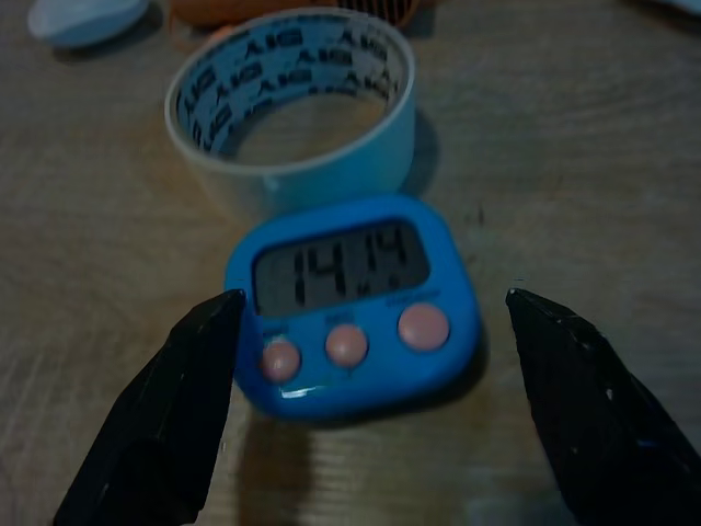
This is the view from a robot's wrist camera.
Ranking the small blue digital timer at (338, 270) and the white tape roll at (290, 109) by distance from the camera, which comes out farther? The white tape roll
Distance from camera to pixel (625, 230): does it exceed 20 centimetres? No
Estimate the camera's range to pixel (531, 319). Roughly 10 centimetres
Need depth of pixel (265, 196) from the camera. Roughly 14 centimetres
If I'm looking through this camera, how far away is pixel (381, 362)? Roughly 11 centimetres
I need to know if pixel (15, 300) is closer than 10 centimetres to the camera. No
